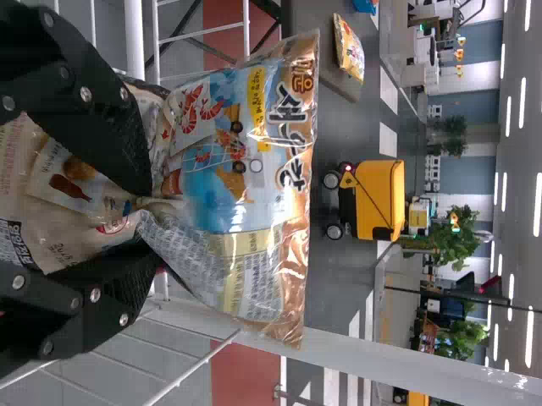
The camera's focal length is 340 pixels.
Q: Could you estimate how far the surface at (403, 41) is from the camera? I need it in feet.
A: Looks like 18.3 feet.
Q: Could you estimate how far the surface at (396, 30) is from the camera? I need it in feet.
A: Looks like 18.2 feet.
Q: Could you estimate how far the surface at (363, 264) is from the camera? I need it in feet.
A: Looks like 15.5 feet.
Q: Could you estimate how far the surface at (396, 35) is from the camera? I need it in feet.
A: Looks like 18.2 feet.
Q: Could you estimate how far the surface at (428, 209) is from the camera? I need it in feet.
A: Looks like 23.1 feet.
